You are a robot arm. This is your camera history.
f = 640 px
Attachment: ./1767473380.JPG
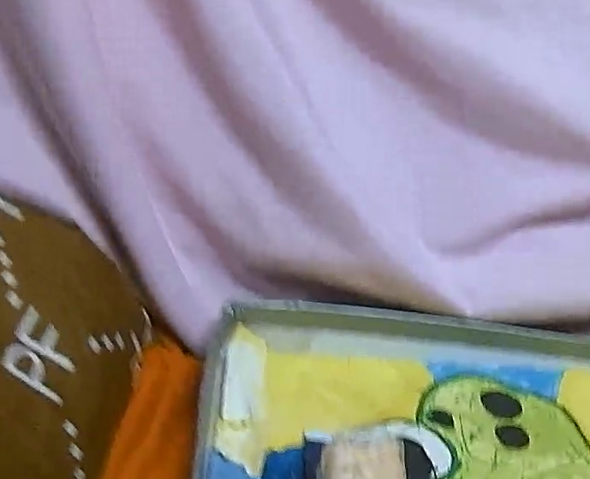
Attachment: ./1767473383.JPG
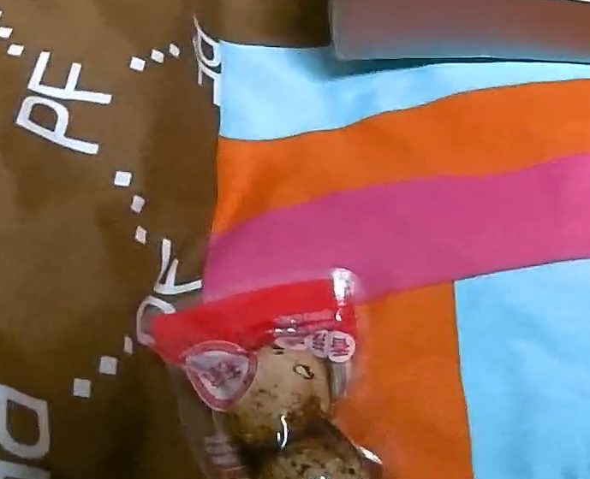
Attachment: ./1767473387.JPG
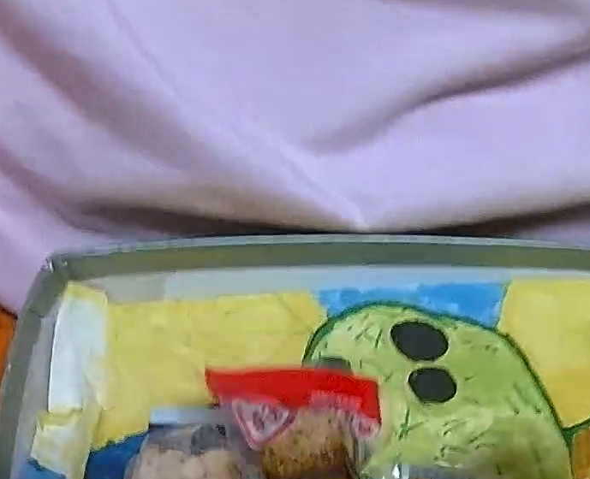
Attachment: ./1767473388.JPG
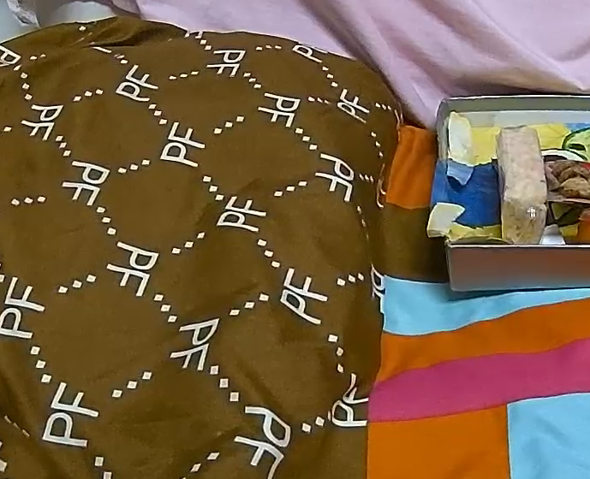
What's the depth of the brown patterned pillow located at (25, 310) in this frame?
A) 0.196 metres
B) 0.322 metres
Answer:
B)
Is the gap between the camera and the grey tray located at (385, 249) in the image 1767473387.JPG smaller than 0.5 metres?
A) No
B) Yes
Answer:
B)
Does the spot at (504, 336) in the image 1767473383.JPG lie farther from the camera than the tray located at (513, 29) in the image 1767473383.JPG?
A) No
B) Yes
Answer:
A)
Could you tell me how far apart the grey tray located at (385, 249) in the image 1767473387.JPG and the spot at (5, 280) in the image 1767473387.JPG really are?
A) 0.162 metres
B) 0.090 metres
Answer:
A)
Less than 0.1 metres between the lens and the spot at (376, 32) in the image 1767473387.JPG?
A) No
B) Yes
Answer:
A)
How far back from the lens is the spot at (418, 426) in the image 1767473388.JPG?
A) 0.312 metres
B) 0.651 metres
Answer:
A)
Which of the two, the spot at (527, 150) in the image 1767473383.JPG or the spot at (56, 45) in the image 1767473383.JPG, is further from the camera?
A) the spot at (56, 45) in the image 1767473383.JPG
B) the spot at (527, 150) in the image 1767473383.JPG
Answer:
B)
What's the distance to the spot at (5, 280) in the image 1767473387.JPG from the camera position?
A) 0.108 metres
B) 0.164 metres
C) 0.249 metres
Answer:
C)
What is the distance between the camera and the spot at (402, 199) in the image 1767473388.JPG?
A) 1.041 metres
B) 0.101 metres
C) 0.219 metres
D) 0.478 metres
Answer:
D)
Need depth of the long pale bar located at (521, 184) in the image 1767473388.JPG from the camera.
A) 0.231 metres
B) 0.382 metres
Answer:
B)
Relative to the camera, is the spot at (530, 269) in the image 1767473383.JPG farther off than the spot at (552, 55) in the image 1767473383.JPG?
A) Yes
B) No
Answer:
B)
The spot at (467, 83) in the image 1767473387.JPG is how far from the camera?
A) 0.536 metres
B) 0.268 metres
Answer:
B)
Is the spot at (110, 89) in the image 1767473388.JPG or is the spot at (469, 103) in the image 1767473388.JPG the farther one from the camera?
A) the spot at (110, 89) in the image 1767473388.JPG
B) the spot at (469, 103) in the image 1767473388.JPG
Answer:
B)
